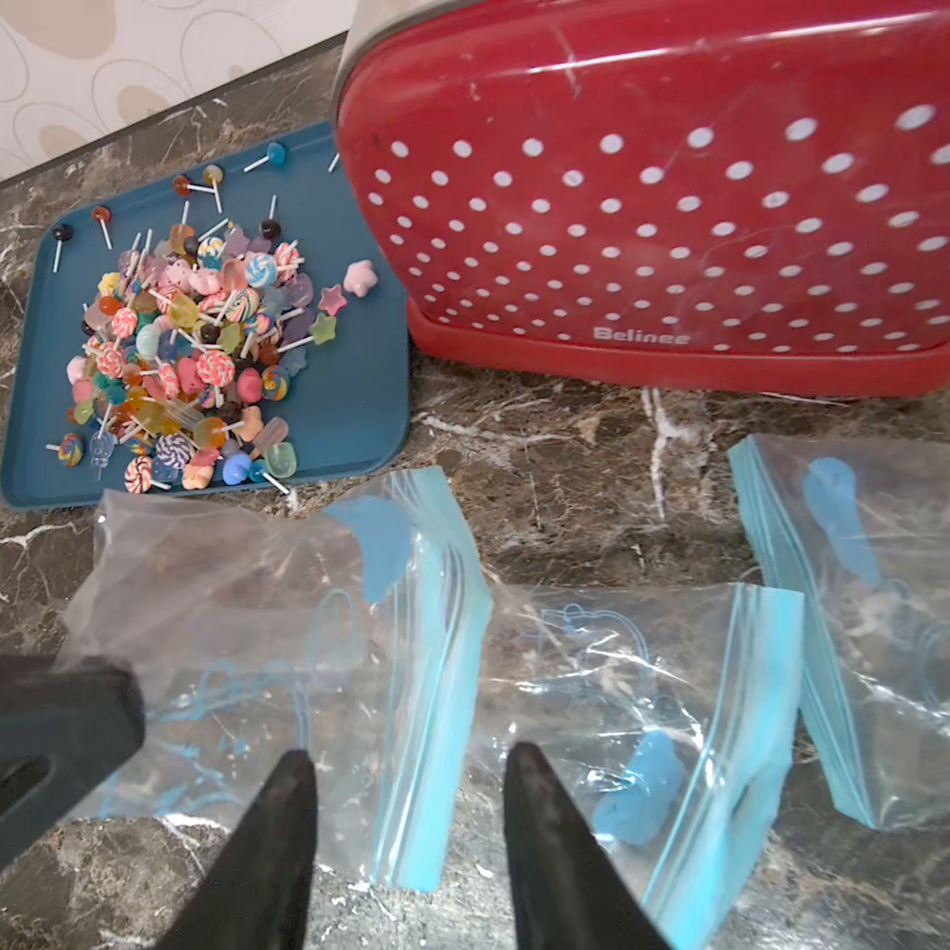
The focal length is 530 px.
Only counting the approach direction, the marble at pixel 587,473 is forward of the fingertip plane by 20.9 centimetres.
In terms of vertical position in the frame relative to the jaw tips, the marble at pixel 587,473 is further up.
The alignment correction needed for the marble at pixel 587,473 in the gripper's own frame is 10.0 centimetres right and 4.8 centimetres down.
